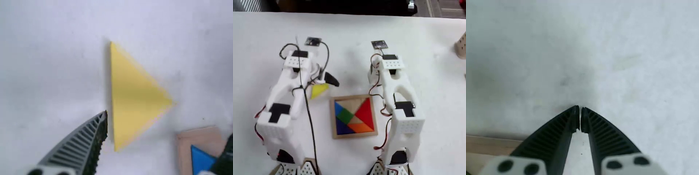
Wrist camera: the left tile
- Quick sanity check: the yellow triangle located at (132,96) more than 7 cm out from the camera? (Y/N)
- Y
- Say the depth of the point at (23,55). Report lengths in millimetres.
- That's 121 mm.
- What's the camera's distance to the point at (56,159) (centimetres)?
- It's about 8.4 cm away.
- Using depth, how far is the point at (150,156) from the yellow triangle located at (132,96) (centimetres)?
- It comes to 7.1 cm.
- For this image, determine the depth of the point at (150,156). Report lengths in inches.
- About 6.4 in from the camera.
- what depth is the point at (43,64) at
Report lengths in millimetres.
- 123 mm.
